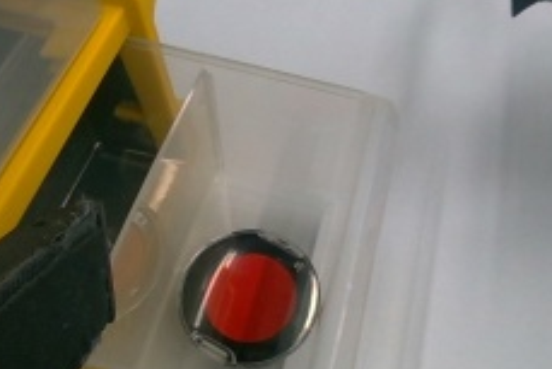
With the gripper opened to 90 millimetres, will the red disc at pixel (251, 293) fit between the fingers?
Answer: Yes.
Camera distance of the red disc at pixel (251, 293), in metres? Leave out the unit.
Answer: 0.231
